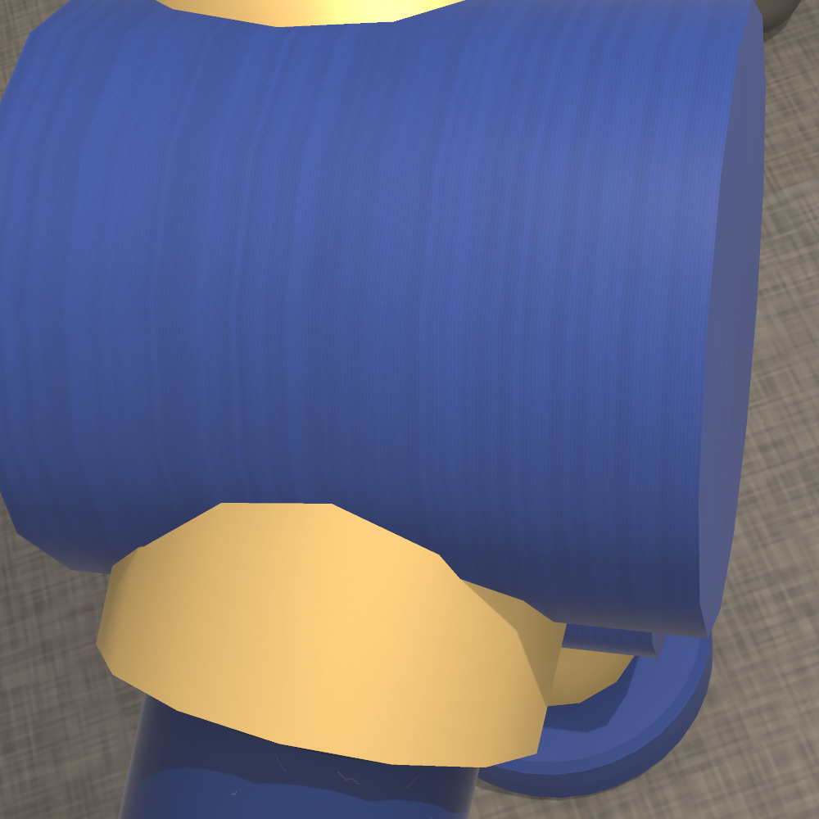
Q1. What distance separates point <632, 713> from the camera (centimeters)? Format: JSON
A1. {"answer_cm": 74.4}

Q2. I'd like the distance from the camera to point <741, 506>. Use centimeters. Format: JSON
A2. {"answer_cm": 82.7}

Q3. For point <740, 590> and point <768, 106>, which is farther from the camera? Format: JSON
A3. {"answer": "point <768, 106>"}

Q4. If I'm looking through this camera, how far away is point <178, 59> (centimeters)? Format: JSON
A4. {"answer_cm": 27.8}

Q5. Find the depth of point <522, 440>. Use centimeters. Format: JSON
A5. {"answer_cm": 25.6}

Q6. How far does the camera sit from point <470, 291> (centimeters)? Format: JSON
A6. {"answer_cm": 25.3}

